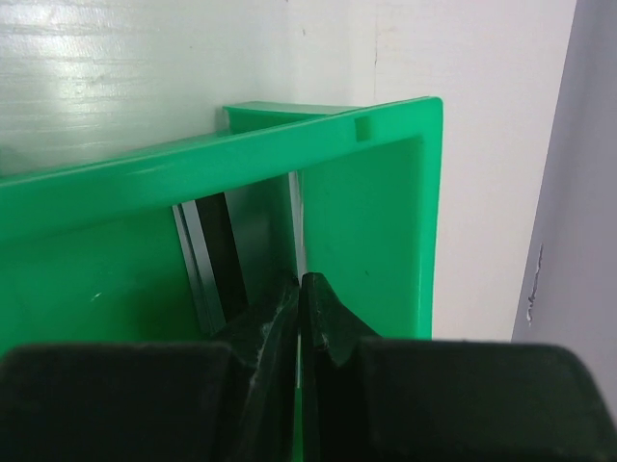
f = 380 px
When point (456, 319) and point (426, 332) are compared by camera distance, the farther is point (456, 319).
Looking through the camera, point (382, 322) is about 6 inches away.
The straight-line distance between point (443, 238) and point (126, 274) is 9 inches.
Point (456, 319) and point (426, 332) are 8 inches apart.
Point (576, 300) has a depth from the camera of 16 inches.
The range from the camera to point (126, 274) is 6 inches.
